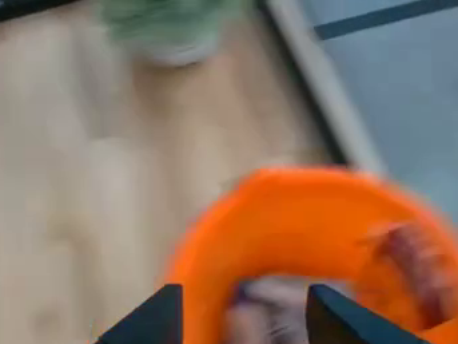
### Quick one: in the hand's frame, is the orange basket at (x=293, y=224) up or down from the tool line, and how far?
You'd move 3.6 cm down.

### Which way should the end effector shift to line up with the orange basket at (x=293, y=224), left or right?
Right, judging by the image.

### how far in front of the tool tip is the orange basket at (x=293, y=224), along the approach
17.3 cm in the pointing direction.

